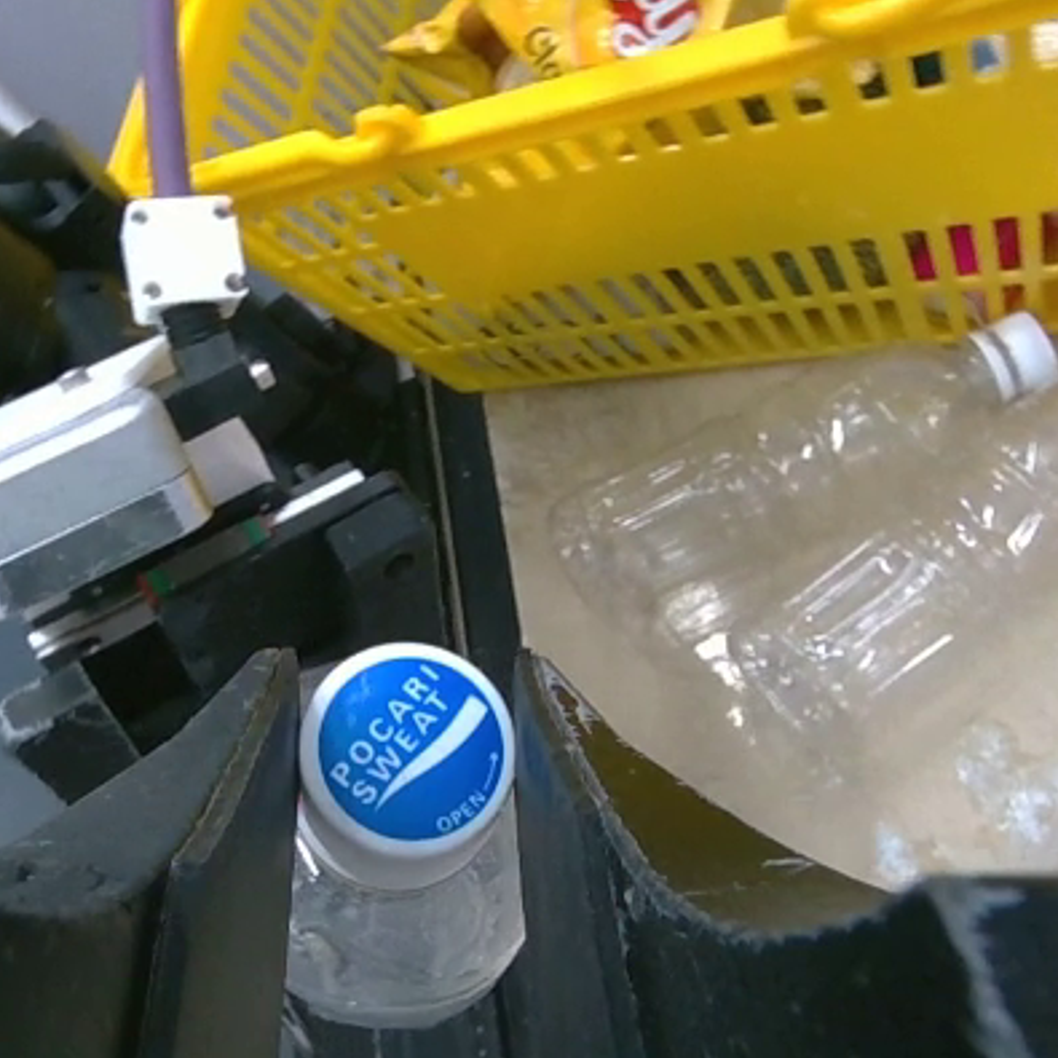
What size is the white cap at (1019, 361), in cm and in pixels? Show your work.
True span ≈ 3.2 cm
Edges: (999, 320), (1035, 392)
Span in the image = √((1035 − 999)² + (392 − 320)²) = 80 px
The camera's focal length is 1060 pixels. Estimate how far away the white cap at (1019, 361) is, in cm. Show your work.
Depth = focal length × true span / span in the image = 1060 × 3.2 / 80 = 42.4 cm
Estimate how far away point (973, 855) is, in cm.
39.4
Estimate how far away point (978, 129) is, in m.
0.318
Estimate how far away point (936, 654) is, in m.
0.425
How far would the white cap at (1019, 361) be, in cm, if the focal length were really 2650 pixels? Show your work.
Depth = focal length × true span / span in the image = 2650 × 3.2 / 80 = 106.0 cm
